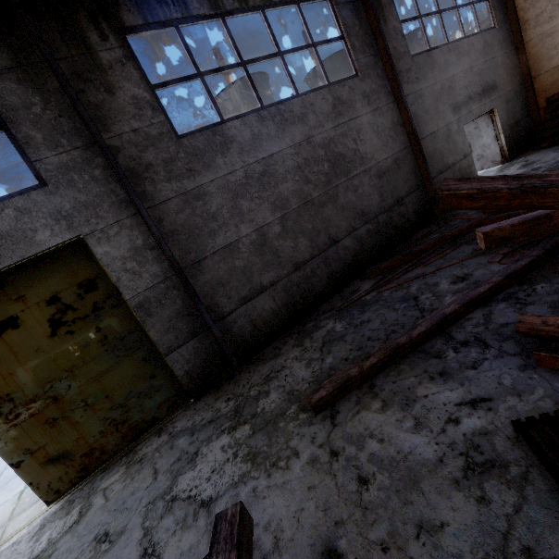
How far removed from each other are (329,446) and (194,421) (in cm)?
297

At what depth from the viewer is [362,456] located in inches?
131

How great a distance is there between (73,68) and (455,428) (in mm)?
7795

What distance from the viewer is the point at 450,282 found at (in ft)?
18.9

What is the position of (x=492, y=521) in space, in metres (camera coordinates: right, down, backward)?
(1.67, 1.90, -2.31)

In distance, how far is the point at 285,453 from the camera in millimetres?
3869

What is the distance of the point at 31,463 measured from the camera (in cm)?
512

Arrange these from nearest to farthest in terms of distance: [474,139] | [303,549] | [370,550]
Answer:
[370,550], [303,549], [474,139]

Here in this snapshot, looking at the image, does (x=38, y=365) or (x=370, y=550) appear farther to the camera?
(x=38, y=365)

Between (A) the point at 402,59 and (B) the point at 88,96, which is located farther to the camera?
(A) the point at 402,59

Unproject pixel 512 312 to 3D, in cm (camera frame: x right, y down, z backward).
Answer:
(337, 47, -426)

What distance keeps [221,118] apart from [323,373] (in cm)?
564

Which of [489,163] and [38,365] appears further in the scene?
[489,163]

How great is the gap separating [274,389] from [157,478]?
2.23 m

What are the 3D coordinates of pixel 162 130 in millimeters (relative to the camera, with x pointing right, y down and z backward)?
(-2294, -2914, -5824)

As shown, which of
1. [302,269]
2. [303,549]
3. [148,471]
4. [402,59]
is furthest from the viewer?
[402,59]

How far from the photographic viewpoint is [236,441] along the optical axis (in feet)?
14.8

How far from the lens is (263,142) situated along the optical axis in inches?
269

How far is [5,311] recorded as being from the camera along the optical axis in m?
4.94

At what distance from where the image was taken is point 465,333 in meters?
4.31

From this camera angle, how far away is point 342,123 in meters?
7.89

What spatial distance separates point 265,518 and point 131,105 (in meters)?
6.84

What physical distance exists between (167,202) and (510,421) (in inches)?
242
